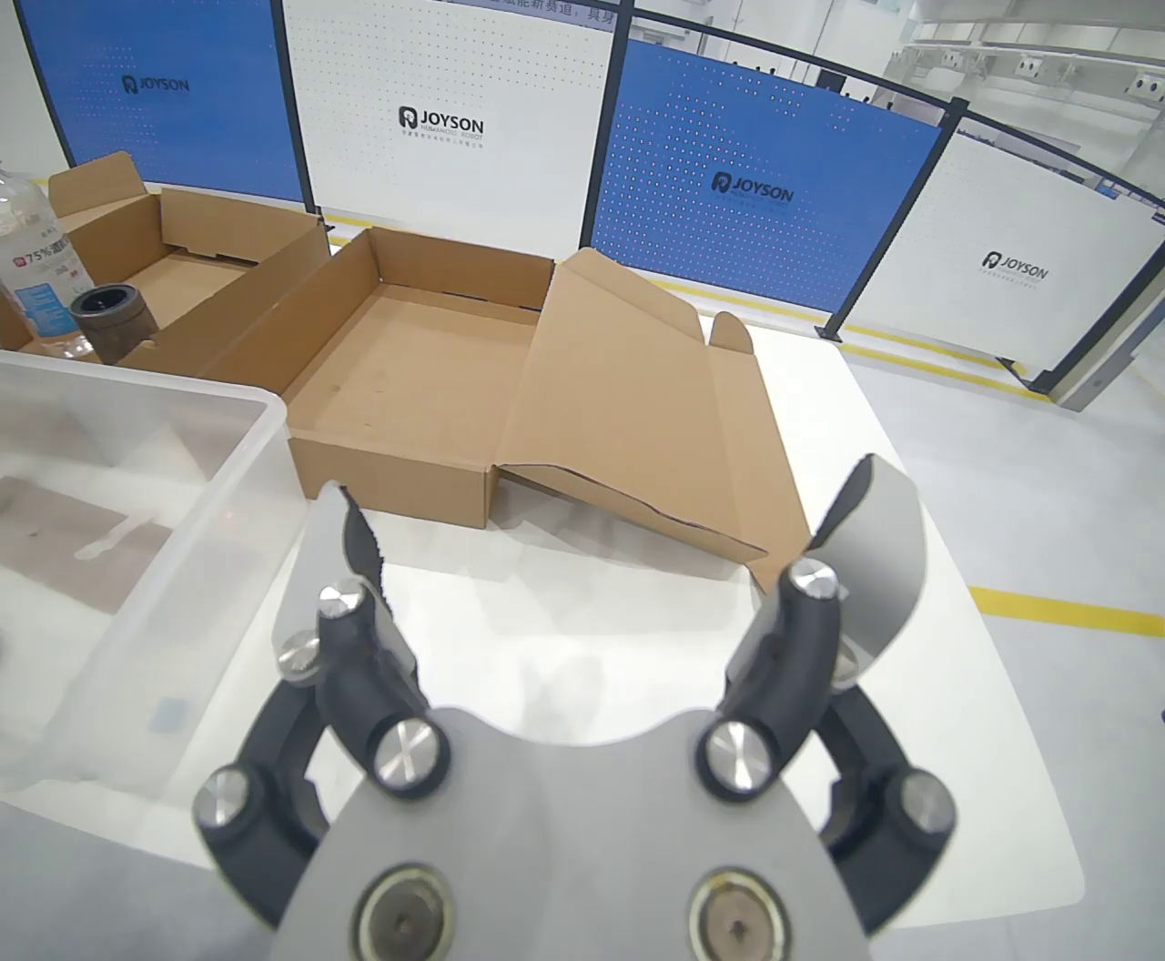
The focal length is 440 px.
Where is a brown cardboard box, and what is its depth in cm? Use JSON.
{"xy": [426, 365], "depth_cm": 42.8}
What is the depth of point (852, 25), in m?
2.037
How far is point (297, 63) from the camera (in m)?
1.811
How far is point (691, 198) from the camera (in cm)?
207.4
